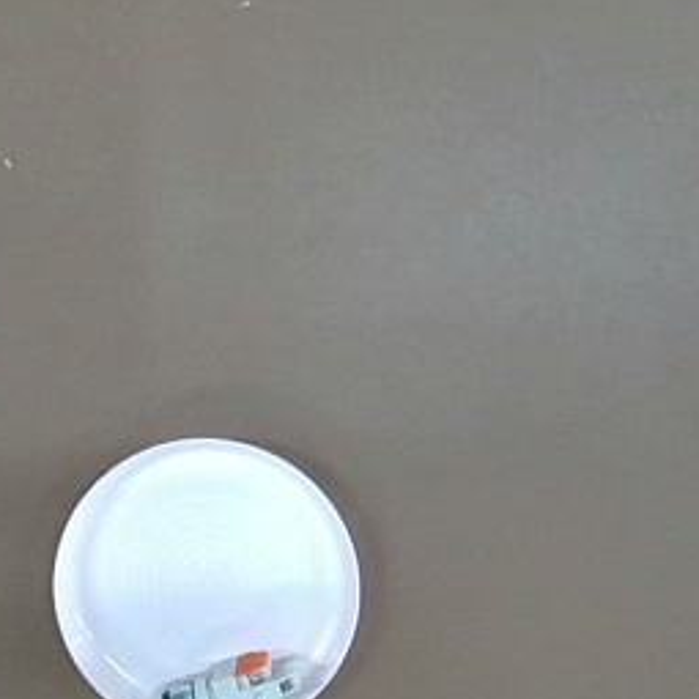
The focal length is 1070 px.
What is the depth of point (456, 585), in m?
0.65
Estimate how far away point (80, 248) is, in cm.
63.5
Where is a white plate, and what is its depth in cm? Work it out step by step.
Position in the image: (201, 552)
Endpoints: (56, 587), (357, 587)
Apparent size = 357 - 56 = 301 px
Physical size ~ 18.3 cm
Depth = focal length * physical size / apparent size = 1070 * 18.3 / 301 = 65.1 cm
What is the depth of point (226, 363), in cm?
63.9
